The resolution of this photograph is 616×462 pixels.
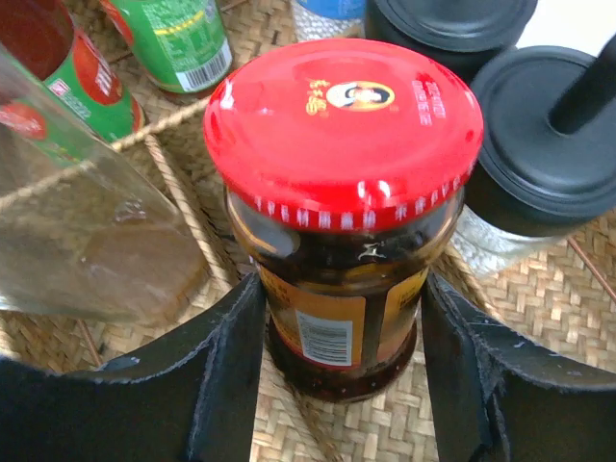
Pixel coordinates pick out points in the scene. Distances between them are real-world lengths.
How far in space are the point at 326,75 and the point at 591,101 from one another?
71 millimetres

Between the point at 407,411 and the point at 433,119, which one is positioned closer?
the point at 433,119

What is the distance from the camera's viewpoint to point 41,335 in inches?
7.73

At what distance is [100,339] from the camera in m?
0.225

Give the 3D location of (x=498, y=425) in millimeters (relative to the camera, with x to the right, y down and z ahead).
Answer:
(34, 35, 71)

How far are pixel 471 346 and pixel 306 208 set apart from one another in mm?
47

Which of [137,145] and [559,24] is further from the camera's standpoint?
[559,24]

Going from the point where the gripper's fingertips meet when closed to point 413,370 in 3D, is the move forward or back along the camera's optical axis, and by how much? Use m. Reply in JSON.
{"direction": "forward", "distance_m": 0.061}

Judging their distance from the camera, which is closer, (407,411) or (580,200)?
(580,200)

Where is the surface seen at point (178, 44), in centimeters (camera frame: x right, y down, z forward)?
(-6.3, -9.2, 21.0)

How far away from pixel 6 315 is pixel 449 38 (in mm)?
197

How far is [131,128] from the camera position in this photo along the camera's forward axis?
0.227 metres

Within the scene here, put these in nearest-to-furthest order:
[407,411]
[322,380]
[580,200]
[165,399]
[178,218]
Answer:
[165,399] < [580,200] < [322,380] < [178,218] < [407,411]

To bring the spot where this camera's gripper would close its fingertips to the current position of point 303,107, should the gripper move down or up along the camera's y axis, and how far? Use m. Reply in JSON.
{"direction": "up", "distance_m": 0.046}

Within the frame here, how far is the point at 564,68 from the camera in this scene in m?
0.128

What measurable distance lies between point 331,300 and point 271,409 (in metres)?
0.130

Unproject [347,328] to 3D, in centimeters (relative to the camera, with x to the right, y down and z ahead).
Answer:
(1.1, 2.7, 11.6)

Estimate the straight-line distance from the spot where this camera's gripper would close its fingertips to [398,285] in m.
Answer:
0.047

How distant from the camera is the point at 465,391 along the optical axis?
0.091 m

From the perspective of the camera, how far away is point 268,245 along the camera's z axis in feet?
0.310

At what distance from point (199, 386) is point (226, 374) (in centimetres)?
1.6

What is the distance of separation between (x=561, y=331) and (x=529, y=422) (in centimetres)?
18.5

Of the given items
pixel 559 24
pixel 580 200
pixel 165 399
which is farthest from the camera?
pixel 559 24

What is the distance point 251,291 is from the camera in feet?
0.408

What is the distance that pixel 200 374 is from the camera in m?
0.079

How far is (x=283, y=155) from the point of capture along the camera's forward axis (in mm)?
80

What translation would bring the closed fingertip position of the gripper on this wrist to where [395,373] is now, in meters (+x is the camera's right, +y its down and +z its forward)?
(0.020, 0.036, 0.010)
